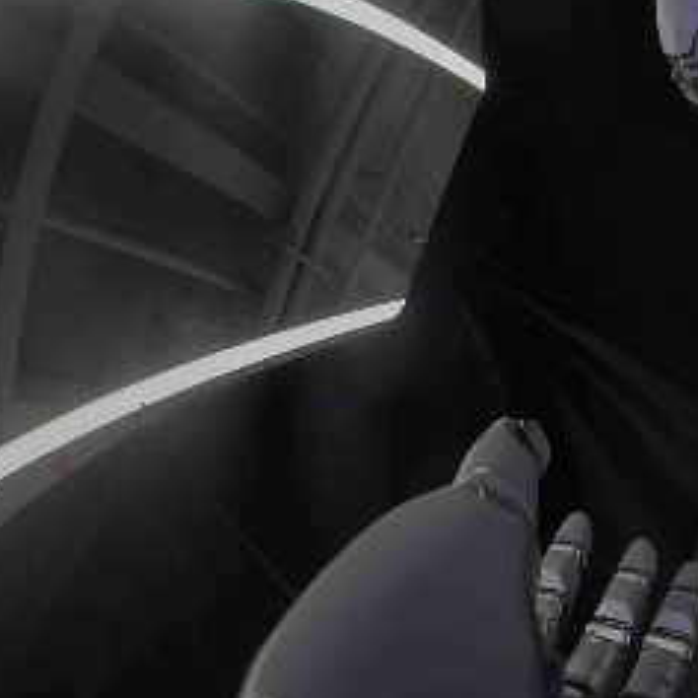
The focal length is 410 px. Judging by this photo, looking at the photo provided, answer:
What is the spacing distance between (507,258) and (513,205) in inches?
6.51

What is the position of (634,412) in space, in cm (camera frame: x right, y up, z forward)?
(77.6, -11.4, 91.8)

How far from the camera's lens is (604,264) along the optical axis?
3.770 feet

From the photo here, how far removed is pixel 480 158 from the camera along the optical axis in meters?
1.51

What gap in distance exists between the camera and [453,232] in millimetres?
1578

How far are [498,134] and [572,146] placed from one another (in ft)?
1.00

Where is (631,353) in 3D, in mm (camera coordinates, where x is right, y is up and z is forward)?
(844, 23, 1031)

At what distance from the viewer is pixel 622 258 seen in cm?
110.6

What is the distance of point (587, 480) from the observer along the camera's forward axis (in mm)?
877

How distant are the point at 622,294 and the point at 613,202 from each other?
0.26m

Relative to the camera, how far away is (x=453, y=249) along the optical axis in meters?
1.56

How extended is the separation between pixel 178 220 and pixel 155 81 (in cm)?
65.2

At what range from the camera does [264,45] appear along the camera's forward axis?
2.22 meters

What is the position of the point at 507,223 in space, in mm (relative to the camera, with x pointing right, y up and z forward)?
(563, 392, 1417)

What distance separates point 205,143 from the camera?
2238mm

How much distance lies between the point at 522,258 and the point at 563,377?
1.456ft

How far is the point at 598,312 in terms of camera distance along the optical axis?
3.804ft
